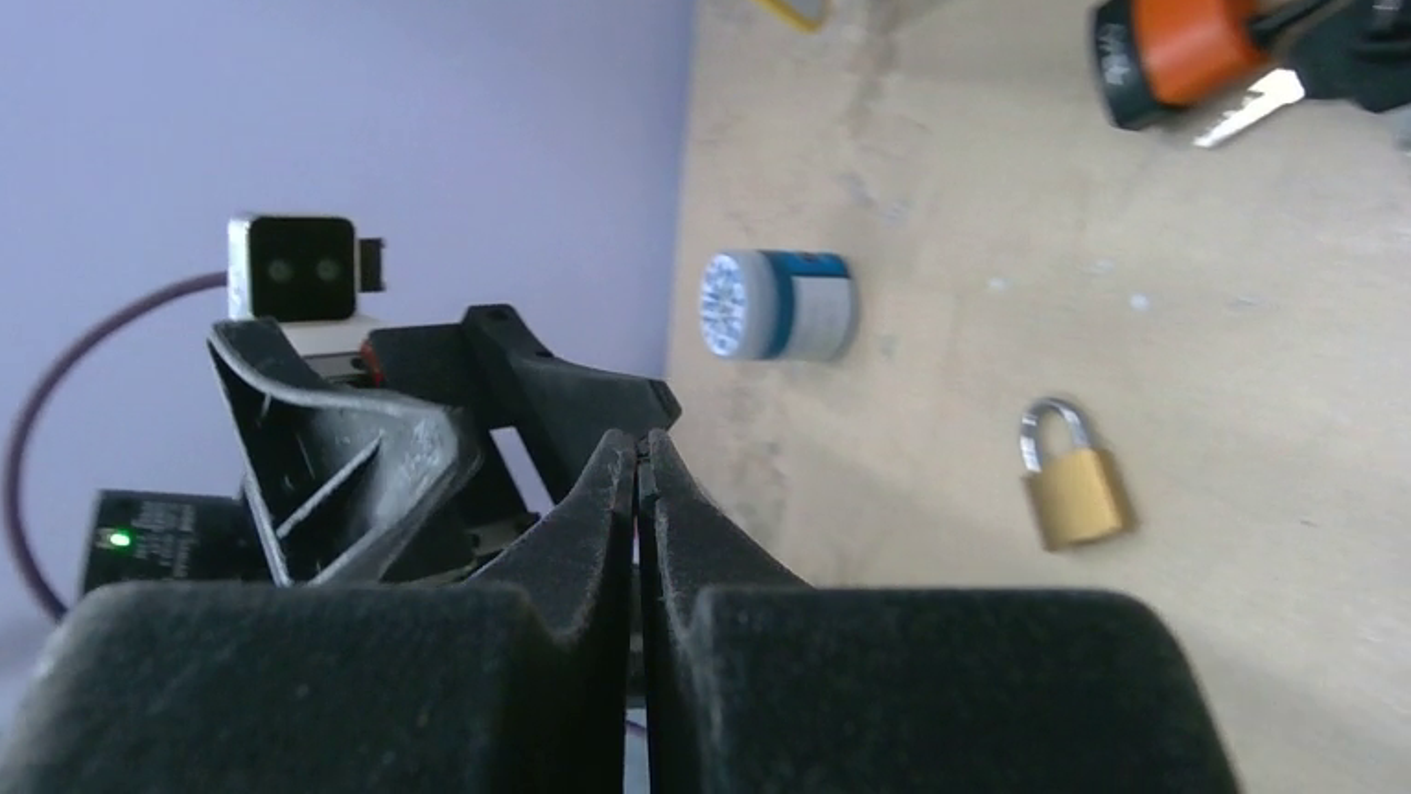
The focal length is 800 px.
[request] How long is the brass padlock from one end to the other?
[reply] 2.4 inches
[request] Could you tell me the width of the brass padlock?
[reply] 1.4 inches
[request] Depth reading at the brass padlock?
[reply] 11.6 inches
